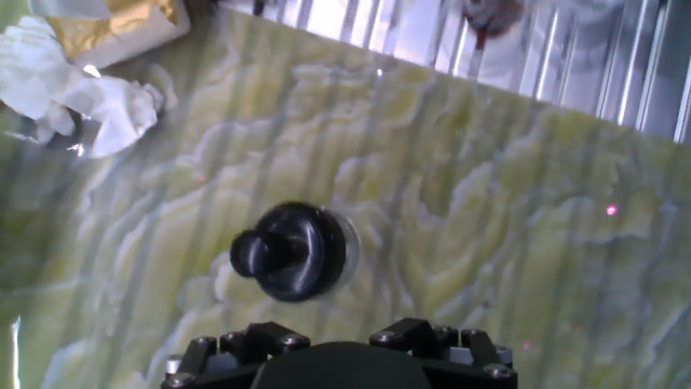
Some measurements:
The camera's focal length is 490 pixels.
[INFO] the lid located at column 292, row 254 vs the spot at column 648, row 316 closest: The lid located at column 292, row 254.
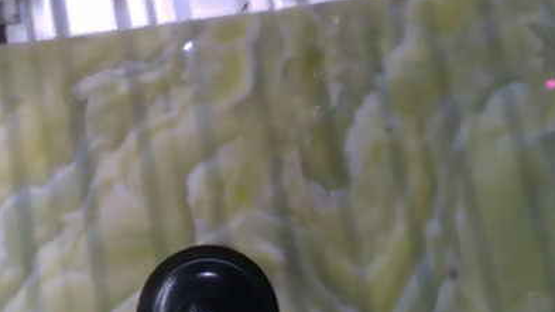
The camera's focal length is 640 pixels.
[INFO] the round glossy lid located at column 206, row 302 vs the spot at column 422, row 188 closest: The round glossy lid located at column 206, row 302.
